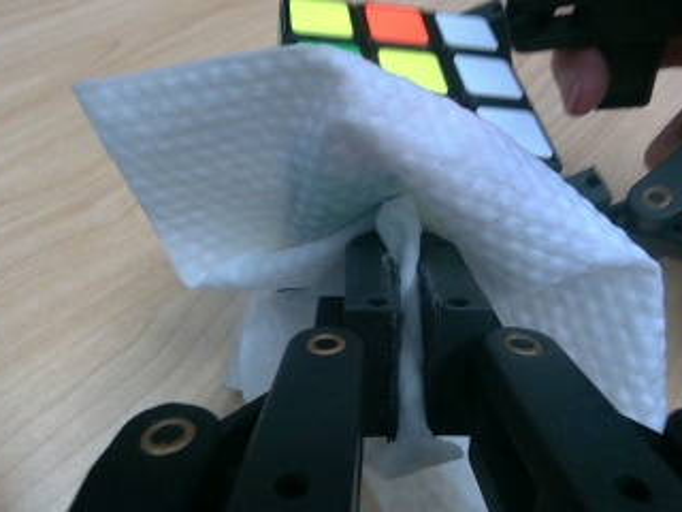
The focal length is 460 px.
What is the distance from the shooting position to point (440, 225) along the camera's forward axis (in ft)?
0.303

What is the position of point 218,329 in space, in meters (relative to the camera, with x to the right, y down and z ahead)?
(-0.046, 0.027, 0.174)

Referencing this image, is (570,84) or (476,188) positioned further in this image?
(570,84)

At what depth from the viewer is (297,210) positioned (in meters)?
0.097

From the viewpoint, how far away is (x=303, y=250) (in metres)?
0.104

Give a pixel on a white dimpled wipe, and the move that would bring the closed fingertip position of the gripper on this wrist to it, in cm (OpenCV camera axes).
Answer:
[329, 161], offset (-1.5, -2.5, -2.8)

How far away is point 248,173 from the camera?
0.298ft

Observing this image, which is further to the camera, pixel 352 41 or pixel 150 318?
pixel 150 318

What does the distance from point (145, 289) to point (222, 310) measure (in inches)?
1.24

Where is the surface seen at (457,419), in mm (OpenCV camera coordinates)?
(20, 28, 78)

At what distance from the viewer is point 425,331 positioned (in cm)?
8.4

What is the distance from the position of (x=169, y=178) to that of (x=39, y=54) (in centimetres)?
23.0

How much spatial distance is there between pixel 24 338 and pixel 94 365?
0.093 ft

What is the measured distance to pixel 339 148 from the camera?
82 millimetres

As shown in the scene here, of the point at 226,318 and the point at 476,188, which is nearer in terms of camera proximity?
the point at 476,188

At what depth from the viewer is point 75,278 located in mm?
181

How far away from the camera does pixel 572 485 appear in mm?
46

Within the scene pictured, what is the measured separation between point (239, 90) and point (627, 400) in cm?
9.0
